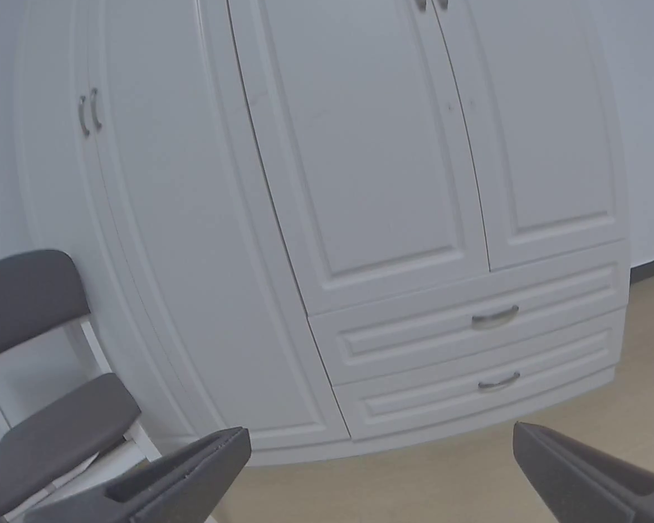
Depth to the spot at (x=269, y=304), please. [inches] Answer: ~24.3in
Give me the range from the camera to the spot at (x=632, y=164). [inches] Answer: ~32.6in
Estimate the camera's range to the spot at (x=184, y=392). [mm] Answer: ~710mm
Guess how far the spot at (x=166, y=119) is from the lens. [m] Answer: ~0.560m
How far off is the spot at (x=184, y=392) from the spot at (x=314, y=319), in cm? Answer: ~44.1cm
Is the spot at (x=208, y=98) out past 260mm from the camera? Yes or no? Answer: Yes
